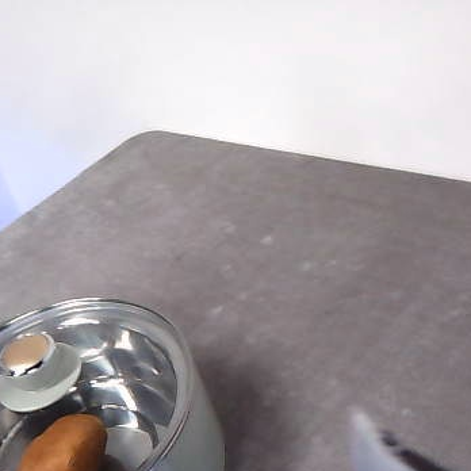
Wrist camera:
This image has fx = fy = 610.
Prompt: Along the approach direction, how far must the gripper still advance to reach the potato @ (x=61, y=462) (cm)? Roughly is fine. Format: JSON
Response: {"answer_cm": 30}

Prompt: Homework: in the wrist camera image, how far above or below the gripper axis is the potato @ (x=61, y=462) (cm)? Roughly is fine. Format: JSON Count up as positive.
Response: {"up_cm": -21}

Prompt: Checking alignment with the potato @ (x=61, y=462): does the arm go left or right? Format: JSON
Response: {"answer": "left"}

